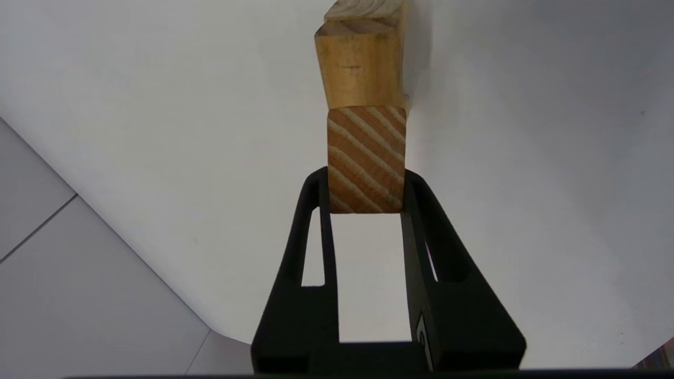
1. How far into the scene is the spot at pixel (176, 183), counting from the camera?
31.9 cm
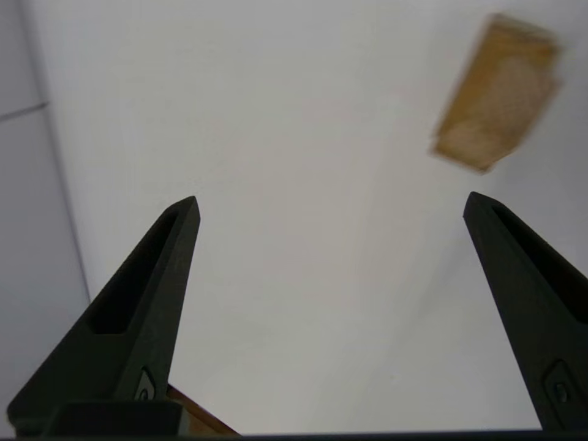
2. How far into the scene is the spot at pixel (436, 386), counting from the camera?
34.1 cm
